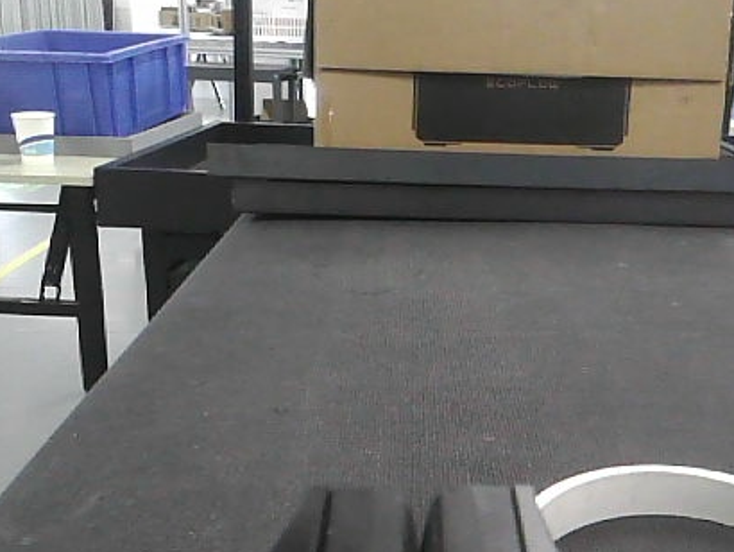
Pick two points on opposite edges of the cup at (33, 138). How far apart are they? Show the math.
Real span ≈ 8.5 cm
Edges: (33, 112), (33, 165)
Apparent span = 165 - 112 = 53 px
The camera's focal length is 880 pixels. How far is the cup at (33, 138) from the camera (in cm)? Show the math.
Depth = focal length · real span / apparent span = 880 · 8.5 / 53 = 141.1 cm
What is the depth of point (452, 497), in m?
0.11
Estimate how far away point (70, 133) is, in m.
1.52
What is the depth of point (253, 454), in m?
0.48
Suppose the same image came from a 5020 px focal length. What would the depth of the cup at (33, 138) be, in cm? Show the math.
Depth = focal length · real span / apparent span = 5020 · 8.5 / 53 = 805.1 cm
